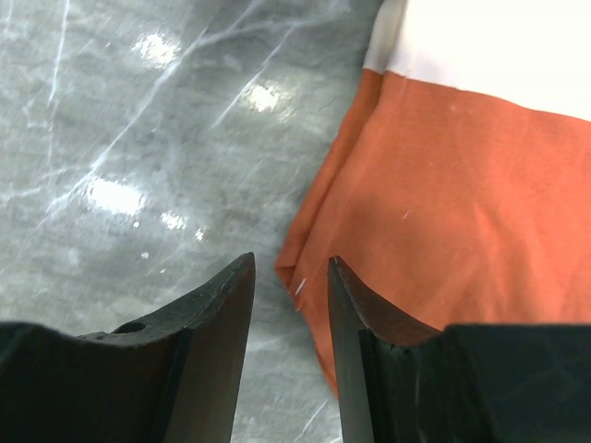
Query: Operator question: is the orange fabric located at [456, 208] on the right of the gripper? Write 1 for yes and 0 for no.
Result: 1
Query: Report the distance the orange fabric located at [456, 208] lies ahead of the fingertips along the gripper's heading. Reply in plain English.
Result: The orange fabric located at [456, 208] is 1.4 inches ahead.
